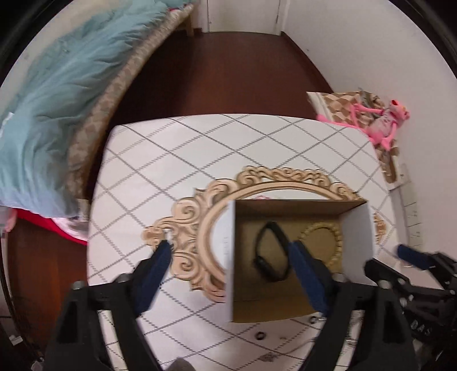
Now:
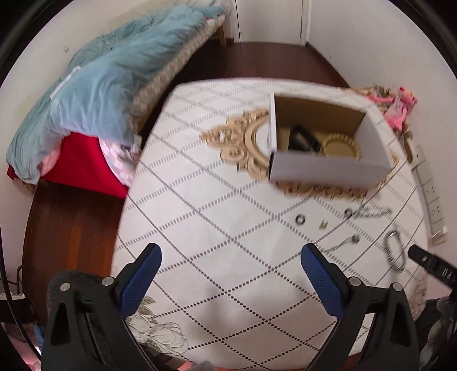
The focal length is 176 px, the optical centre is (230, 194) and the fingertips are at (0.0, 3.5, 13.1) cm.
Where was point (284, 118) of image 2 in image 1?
[250, 210]
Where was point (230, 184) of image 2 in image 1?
[185, 306]
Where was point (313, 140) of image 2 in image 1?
[286, 245]
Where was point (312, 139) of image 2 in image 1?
[285, 241]
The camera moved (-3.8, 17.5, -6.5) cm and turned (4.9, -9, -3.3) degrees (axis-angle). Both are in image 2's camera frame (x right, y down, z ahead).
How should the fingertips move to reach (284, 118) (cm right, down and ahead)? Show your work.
In image 1: (250, 210)
Lens distortion: too large to triangulate
Estimated depth ≈ 27.0 cm
Right of the camera ≈ 9.2 cm
Down from the camera ≈ -13.0 cm
Offset = (right, down, depth) − fingertips = (9.2, -13.0, 27.0) − (0.0, 3.5, 13.1) = (9.2, -16.5, 13.9) cm
Between the fingers? no
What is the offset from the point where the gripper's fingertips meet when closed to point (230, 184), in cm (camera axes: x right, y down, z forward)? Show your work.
In image 1: (185, 306)
Lens distortion: too large to triangulate
Estimated depth ≈ 25.2 cm
Right of the camera ≈ 0.1 cm
Down from the camera ≈ -1.3 cm
Offset = (right, down, depth) − fingertips = (0.1, -1.3, 25.2) − (0.0, 3.5, 13.1) = (0.1, -4.8, 12.1) cm
Between the fingers? no
